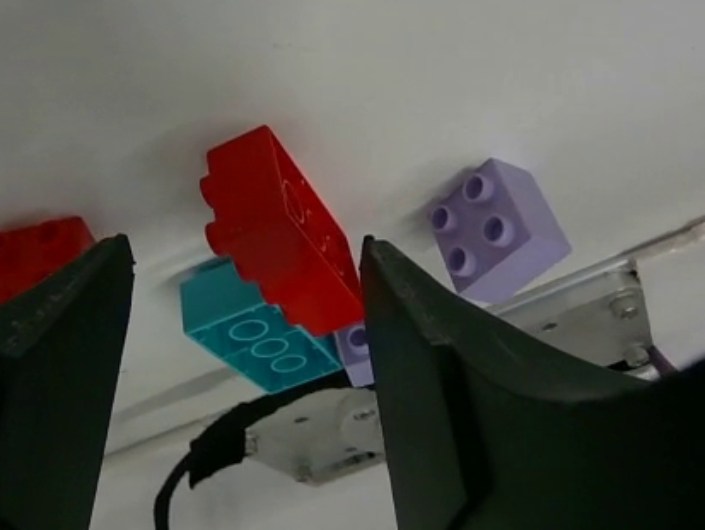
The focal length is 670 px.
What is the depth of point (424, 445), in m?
0.09
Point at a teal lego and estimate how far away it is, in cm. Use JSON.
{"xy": [243, 330], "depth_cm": 21.8}
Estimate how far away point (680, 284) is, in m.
0.28
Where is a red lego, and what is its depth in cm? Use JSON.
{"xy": [277, 231], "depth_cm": 16.9}
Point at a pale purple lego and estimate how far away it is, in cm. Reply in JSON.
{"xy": [497, 231], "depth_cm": 19.8}
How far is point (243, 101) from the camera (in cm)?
17.3
